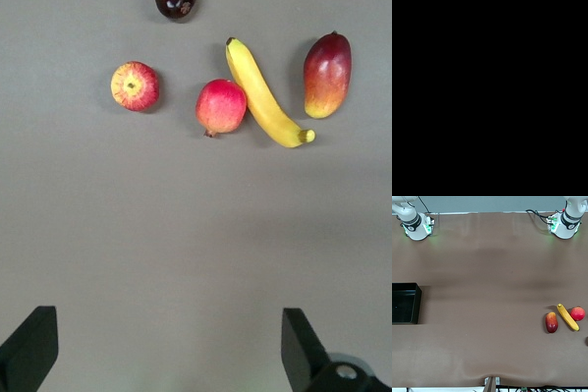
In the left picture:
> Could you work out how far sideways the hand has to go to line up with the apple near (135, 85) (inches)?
Left by 2.9 in.
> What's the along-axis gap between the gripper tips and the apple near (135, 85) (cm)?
40.3 cm.
